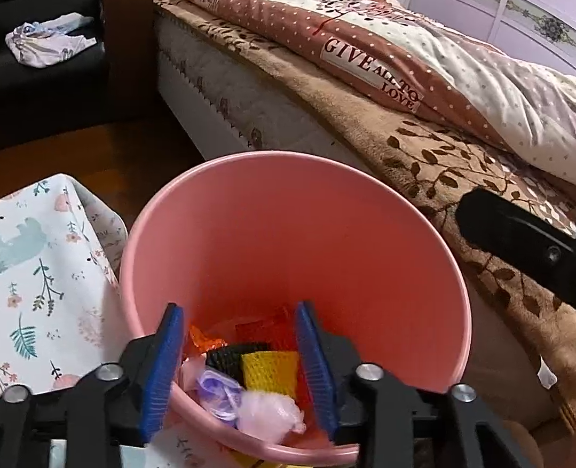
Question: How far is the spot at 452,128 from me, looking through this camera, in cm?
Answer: 43.4 cm

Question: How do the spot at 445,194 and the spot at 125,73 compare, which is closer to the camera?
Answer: the spot at 445,194

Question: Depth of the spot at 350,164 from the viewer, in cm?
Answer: 45.1 cm

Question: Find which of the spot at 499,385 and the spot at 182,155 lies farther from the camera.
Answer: the spot at 182,155

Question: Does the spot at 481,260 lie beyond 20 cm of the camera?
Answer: yep

